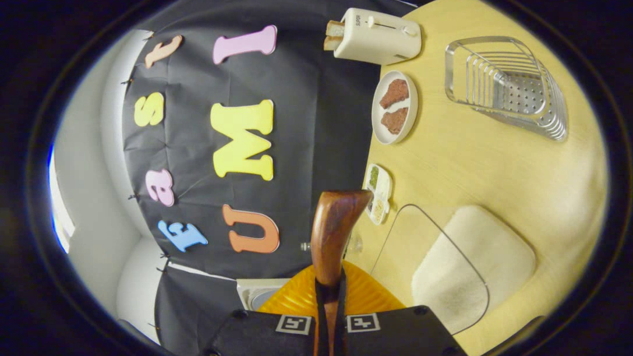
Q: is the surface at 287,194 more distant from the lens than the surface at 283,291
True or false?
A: True
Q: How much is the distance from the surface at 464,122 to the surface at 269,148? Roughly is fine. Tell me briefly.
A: approx 660mm
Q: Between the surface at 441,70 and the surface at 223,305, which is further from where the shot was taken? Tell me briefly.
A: I think the surface at 223,305.
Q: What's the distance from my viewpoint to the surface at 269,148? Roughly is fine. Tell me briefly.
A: I'd say 720mm.
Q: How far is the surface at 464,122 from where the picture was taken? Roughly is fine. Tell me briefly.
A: The camera is 206mm from the surface at 464,122.
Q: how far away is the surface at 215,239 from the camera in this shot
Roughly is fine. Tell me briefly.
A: Maybe 875mm.
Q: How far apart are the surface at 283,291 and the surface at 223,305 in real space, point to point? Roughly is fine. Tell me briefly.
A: Roughly 1254mm in a straight line.
